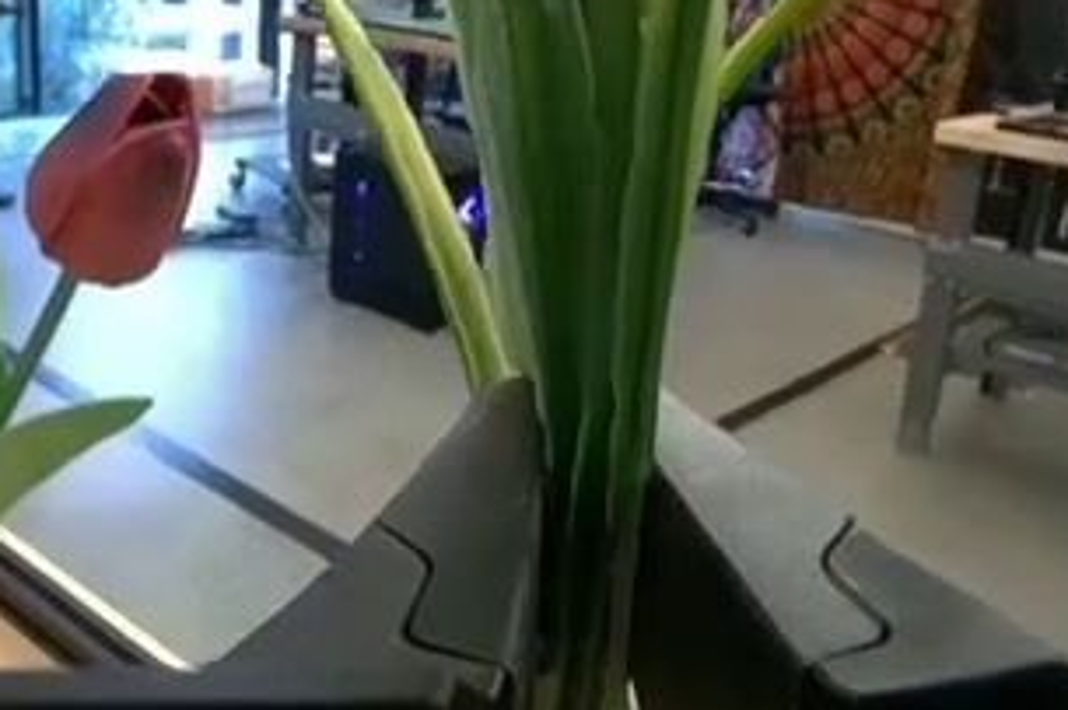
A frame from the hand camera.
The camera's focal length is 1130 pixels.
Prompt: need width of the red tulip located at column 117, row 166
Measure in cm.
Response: about 3.4 cm

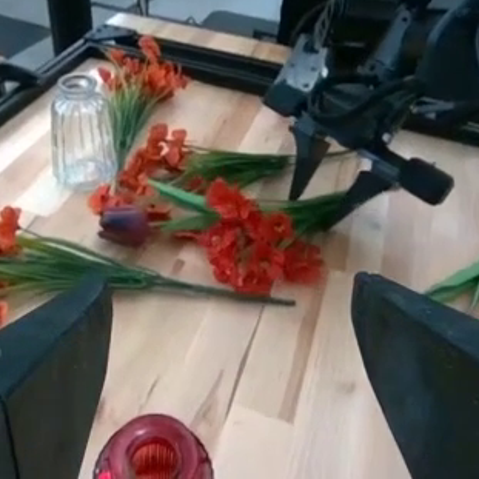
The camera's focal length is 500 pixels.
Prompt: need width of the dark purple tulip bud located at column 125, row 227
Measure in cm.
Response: about 4.4 cm

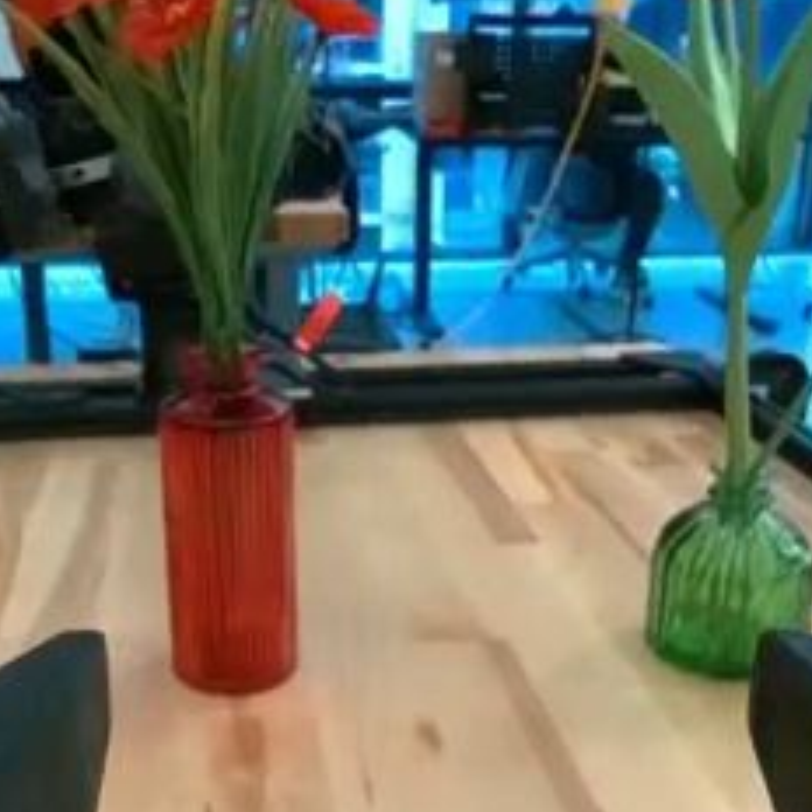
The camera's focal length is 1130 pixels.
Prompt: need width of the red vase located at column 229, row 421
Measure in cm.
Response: about 4.8 cm

